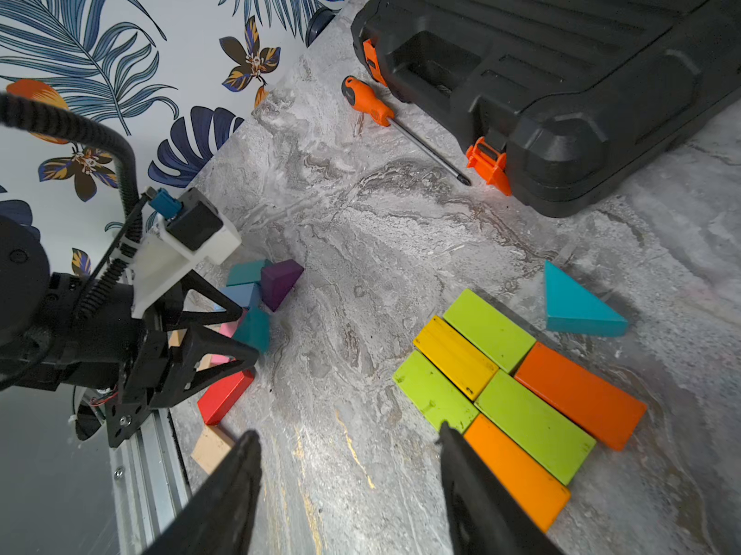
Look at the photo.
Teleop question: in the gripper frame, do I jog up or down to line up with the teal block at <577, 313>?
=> down
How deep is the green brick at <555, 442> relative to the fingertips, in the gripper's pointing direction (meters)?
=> approx. 0.062 meters
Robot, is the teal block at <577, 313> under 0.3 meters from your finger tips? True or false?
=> true
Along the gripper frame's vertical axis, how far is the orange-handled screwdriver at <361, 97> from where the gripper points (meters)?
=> up: 0.096 meters
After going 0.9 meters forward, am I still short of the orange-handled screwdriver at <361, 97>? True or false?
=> false
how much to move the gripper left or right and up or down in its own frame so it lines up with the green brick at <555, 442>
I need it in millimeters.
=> right: 121 millimeters, then down: 81 millimeters
